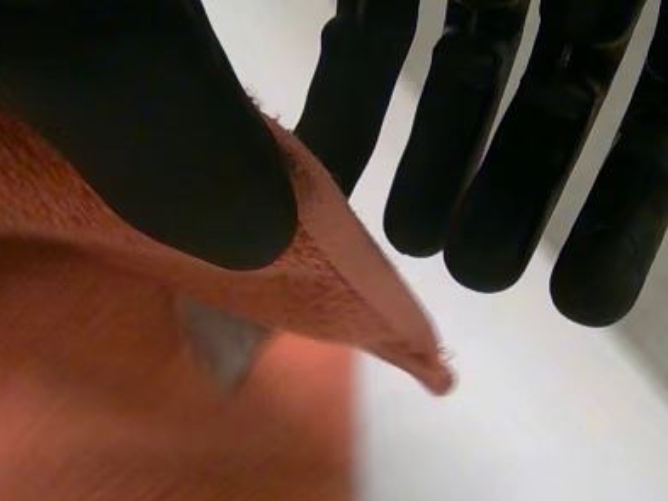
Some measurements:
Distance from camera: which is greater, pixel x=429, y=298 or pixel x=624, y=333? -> Pixel x=624, y=333 sits farther back.
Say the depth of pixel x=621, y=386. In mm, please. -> Roughly 479 mm from the viewpoint.
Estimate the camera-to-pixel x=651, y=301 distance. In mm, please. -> That's 555 mm.
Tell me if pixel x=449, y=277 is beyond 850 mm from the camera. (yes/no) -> No.
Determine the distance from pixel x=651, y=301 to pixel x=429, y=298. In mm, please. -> Looks like 271 mm.
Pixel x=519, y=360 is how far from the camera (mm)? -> Roughly 405 mm.
